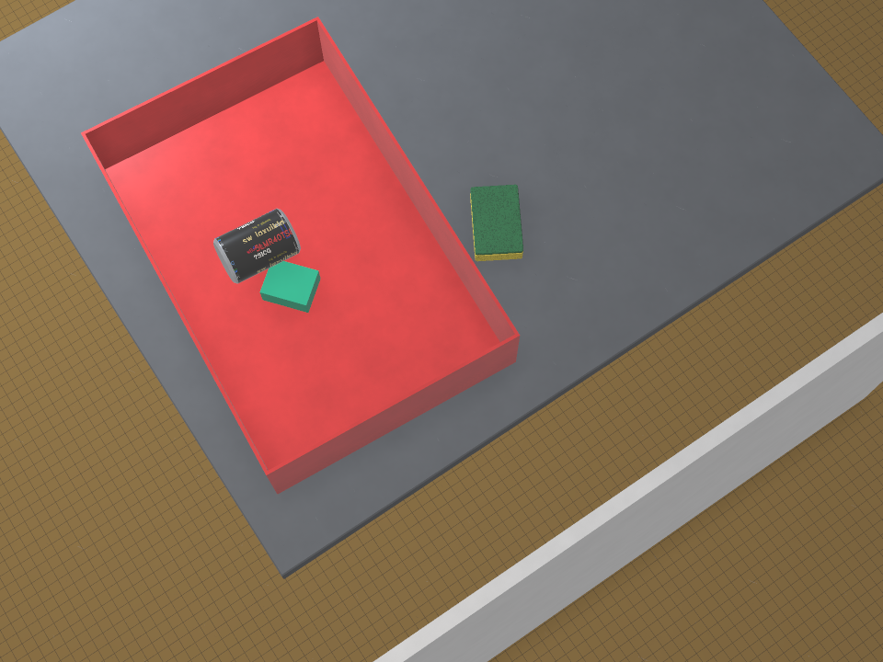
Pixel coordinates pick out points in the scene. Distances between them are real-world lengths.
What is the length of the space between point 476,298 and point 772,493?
3.173 ft

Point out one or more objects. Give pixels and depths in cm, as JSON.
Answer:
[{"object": "block", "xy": [291, 286], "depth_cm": 192.1}]

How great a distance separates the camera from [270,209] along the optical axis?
2.00 meters

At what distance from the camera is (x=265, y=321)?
1.94 metres

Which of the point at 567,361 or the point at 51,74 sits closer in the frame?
the point at 567,361

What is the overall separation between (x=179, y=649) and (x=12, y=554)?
389mm

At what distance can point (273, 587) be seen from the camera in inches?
99.07

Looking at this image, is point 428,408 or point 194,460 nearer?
point 428,408

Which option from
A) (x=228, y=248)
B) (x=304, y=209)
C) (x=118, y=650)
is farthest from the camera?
(x=118, y=650)

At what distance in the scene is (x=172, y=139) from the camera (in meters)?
2.04

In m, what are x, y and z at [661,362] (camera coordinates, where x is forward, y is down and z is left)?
(2.665, 0.066, -0.456)

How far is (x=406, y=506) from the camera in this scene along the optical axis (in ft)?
8.43

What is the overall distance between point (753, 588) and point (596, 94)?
1.05 m

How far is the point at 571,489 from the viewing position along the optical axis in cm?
257.7

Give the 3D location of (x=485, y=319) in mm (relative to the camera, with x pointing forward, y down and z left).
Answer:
(1935, -17, -66)

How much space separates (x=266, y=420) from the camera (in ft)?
6.18

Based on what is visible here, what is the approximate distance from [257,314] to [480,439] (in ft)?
1.27

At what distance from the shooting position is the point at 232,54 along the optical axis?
82.45 inches
